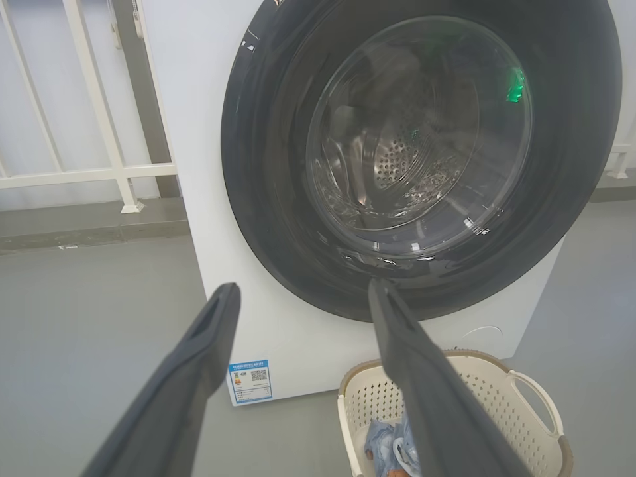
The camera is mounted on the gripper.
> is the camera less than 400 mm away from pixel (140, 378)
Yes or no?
No.
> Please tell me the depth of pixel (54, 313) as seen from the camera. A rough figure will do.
Approximately 806 mm.
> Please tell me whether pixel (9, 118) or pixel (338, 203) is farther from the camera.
Pixel (9, 118).
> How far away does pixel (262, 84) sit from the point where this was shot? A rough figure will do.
Approximately 314 mm.
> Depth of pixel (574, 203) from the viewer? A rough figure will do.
Approximately 426 mm.
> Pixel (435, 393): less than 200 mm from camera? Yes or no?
Yes.
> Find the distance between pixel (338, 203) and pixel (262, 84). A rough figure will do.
Approximately 191 mm.
